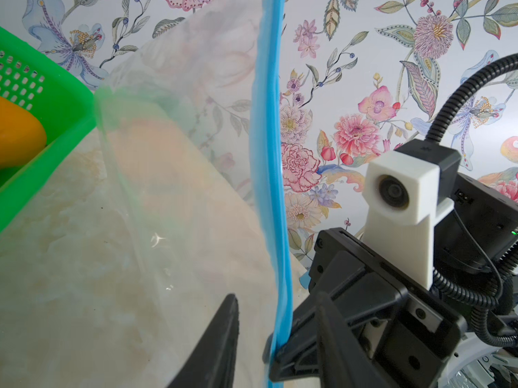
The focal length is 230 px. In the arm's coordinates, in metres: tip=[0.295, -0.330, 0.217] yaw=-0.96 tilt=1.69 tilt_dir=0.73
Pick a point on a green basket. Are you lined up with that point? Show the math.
Green basket: pixel (6, 187)
Going straight down, the gripper lands: below the picture
Error right in the picture ≈ -0.149 m
Error up in the picture ≈ 0.068 m
Picture right, in the arm's axes = (cos(yaw), sin(yaw)) = (cos(-0.96), sin(-0.96)) = (0.574, -0.819)
Picture up, in the arm's axes = (-sin(yaw), cos(yaw)) = (0.819, 0.574)
Move = error right × picture right + error up × picture up = -0.149 × (0.574, -0.819) + 0.068 × (0.819, 0.574) = (-0.030, 0.161) m
Goal = tip + move = (0.295, -0.330) + (-0.030, 0.161) = (0.265, -0.169) m
Length of the move = √((-0.030)² + 0.161²) = 0.164 m
Lined up (within 0.02 m)? 0.164 ≥ 0.02, so no
